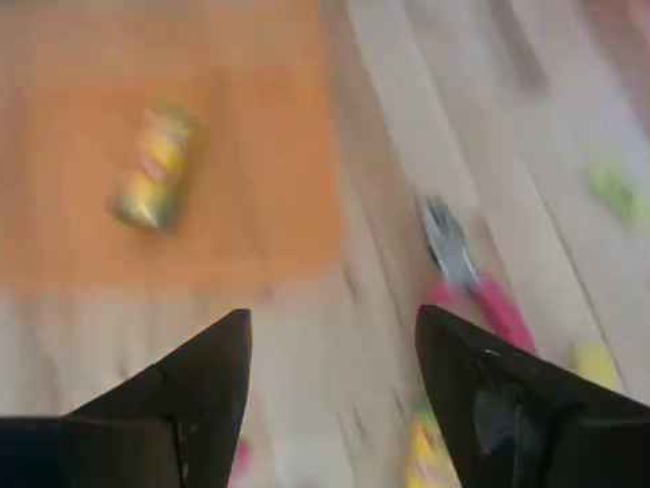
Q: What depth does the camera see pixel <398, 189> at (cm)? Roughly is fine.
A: 31
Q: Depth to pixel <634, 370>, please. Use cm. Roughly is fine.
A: 28
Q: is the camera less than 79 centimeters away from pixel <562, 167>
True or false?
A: True.
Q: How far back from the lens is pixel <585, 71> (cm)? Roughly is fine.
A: 35
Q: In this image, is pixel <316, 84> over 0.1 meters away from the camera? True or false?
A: True.
